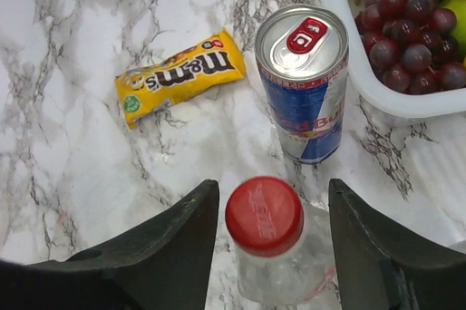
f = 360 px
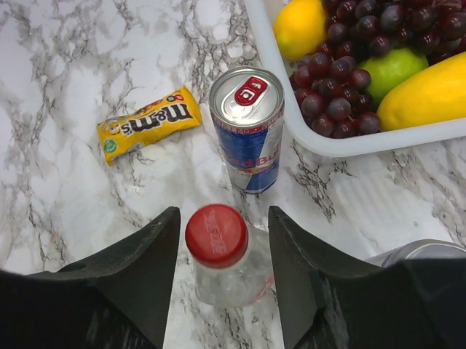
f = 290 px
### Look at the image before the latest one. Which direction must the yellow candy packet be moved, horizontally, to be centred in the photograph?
right

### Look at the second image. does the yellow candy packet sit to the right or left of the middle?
left

